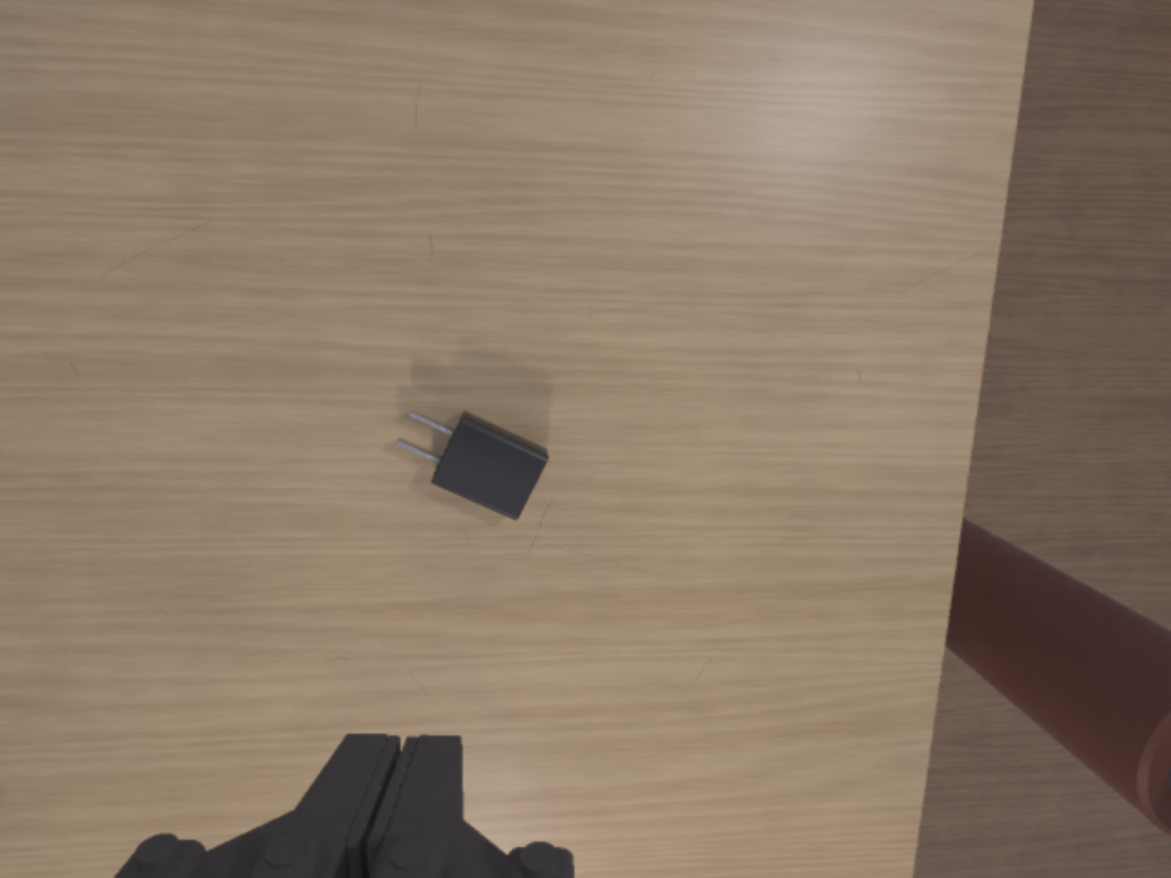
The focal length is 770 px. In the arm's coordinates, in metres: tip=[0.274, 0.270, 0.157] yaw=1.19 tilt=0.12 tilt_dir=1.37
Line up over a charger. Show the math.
Charger: pixel (485, 463)
Spot straight below the gripper: (462, 462)
Error right in the picture ≈ 0.009 m
Error up in the picture ≈ -0.001 m
Picture right, in the arm's axes = (cos(yaw), sin(yaw)) = (cos(1.19), sin(1.19)) = (0.372, 0.928)
Picture up, in the arm's axes = (-sin(yaw), cos(yaw)) = (-0.928, 0.372)
Move = error right * picture right + error up * picture up = 0.009 * (0.372, 0.928) + (-0.001) * (-0.928, 0.372) = (0.004, 0.008) m
Goal = tip + move = (0.274, 0.270) + (0.004, 0.008) = (0.278, 0.278) m
Distance to move = sqrt(0.004^2 + 0.008^2) = 0.009 m
Lined up before the move (within 0.02 m)? 0.009 < 0.02, so yes
